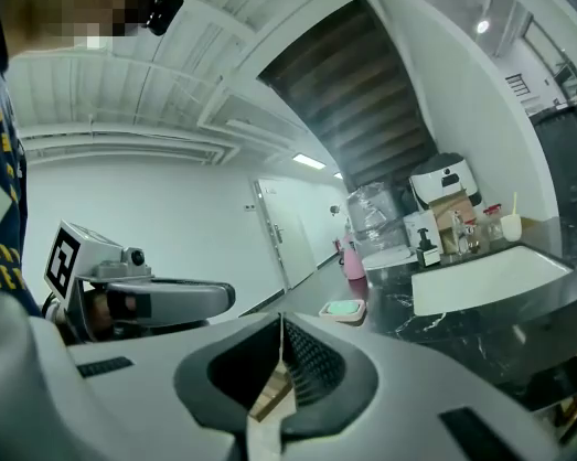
The camera sees the point at (188, 319) at a depth of 0.10 m.
Of the pair the point at (330, 122) and the point at (410, 224), the one farther out is the point at (330, 122).
The z-distance from the camera to the point at (209, 191) is 2.14 m.
